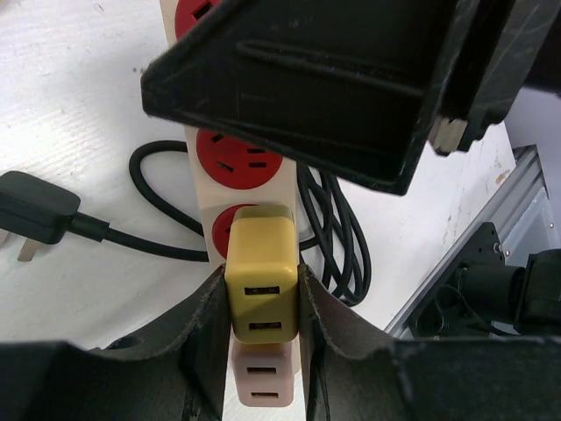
The physical width of the yellow charger block comes out to 2.5 centimetres.
Based on the photo, the length of the yellow charger block is estimated at 5.6 centimetres.
The camera's distance to the yellow charger block comes out to 12.0 centimetres.
